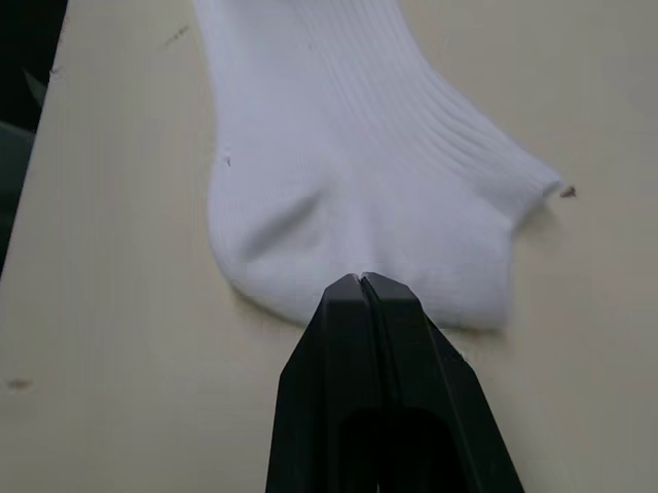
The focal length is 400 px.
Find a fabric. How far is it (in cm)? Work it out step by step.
Position in the image: (357, 164)
Endpoints: (214, 164), (544, 164)
Size in pixels = 544 - 214 = 330 px
Real size ≈ 10.2 cm
Depth = focal length * real size / size in pixels = 400 * 10.2 / 330 = 12.4 cm
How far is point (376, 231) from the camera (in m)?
0.112
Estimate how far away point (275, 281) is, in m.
0.103
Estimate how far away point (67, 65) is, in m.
0.140
